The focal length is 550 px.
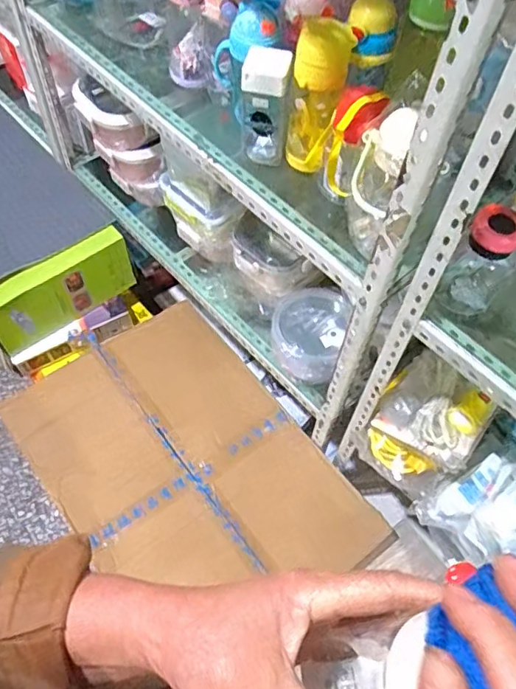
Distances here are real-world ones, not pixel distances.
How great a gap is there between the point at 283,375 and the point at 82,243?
1.759 ft

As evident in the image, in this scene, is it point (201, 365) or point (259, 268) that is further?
point (201, 365)

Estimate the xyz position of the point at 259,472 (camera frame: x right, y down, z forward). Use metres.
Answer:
(0.004, 0.245, 1.058)

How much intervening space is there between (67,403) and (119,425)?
11.3cm

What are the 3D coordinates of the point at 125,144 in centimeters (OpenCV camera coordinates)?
(-26.7, -40.4, 111.6)

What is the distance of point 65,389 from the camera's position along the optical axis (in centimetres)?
110.4

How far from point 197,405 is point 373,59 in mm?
700

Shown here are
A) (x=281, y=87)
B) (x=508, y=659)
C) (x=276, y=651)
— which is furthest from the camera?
(x=281, y=87)

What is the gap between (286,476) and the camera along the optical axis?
1.050m

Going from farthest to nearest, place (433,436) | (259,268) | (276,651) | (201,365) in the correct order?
(201,365) > (259,268) > (433,436) > (276,651)

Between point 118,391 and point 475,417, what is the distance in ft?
2.207

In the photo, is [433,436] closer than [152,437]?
Yes

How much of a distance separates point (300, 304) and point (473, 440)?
380 mm

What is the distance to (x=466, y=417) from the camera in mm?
837

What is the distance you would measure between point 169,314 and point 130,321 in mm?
169

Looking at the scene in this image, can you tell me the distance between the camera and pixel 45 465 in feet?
3.412

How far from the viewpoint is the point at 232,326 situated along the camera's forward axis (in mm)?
1128

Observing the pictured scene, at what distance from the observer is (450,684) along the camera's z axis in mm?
180

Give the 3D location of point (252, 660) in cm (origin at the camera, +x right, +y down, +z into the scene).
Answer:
(-0.2, 14.2, 24.9)

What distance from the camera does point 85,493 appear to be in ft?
3.344

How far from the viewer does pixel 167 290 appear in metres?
1.589

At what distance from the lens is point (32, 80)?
4.195 feet

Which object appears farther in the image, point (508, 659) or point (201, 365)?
point (201, 365)
